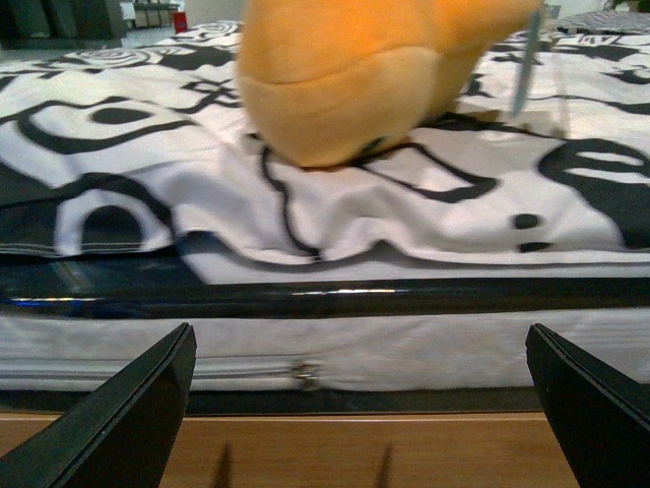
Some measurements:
If you measured straight from the black-and-white bedcover at (143, 153) to the plush toy at (345, 82) with a ruler, what would you get?
(1) 204 millimetres
(2) 374 millimetres
(3) 111 millimetres
(4) 60 millimetres

(3) 111 millimetres

If you measured straight from the surface at (380, 233) to the surface at (111, 226) with a ruler, what would you get?
(1) 81 millimetres
(2) 131 millimetres

(2) 131 millimetres

If you measured straight from the surface at (85, 317) to the surface at (361, 420) with a ruler, what would you get?
(1) 155 millimetres
(2) 85 millimetres

(1) 155 millimetres

If you measured straight from the surface at (46, 350) to the surface at (557, 345) with a ruler, what would you get?
(1) 333 millimetres
(2) 234 millimetres

(2) 234 millimetres

From where the camera is, is the surface at (380, 233) the more distant one compared to the surface at (557, 345)?
(1) Yes
(2) No

(1) Yes

